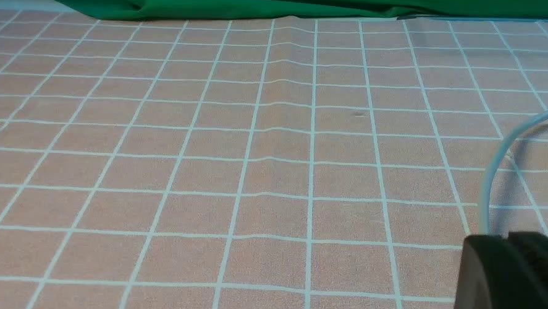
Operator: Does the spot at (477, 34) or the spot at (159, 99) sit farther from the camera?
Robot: The spot at (477, 34).
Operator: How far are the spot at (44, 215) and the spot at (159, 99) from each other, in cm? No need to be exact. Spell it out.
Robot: Fifteen centimetres.
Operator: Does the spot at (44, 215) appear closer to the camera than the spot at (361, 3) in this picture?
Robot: Yes.
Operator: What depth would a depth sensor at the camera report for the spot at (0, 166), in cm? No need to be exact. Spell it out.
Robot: Forty centimetres.
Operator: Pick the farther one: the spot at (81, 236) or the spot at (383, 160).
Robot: The spot at (383, 160).
